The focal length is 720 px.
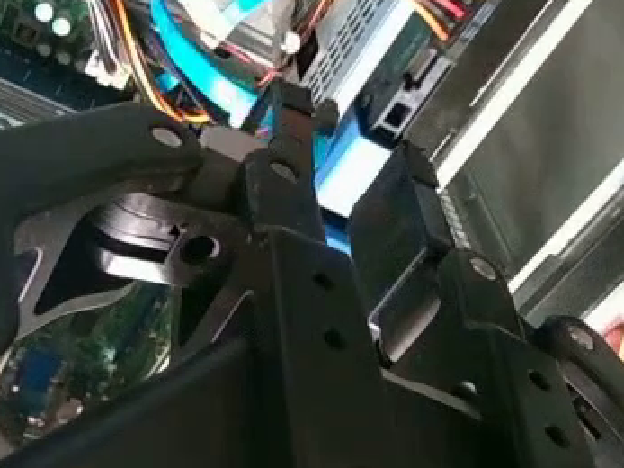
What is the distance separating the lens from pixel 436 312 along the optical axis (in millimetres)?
116

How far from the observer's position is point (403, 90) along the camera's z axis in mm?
206

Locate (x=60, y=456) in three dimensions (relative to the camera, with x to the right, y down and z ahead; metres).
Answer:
(-0.022, 0.019, 0.063)

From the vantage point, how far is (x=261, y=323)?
0.086m

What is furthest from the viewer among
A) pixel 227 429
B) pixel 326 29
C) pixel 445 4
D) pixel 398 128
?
pixel 326 29

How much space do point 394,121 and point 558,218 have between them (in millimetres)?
79

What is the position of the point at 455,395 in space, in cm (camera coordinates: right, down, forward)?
(2.0, 2.2, 10.1)

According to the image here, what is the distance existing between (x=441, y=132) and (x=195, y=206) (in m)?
0.125

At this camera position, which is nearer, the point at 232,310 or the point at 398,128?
the point at 232,310

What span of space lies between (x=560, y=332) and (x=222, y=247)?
58 millimetres

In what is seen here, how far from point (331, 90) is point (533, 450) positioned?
6.21 inches

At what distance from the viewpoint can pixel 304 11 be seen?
0.893 ft

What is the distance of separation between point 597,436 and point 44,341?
15.43 inches

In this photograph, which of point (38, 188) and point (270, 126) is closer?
point (38, 188)

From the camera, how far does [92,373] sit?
1.500 feet

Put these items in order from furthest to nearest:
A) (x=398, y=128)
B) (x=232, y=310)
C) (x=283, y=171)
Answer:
(x=398, y=128) > (x=283, y=171) > (x=232, y=310)

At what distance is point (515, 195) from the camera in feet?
0.962

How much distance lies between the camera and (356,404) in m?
0.075

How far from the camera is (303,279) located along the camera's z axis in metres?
0.089

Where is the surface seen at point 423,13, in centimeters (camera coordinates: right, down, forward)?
(3.0, -5.9, 18.8)

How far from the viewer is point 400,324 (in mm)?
122

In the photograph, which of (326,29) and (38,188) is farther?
(326,29)

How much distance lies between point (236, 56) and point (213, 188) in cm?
22.3
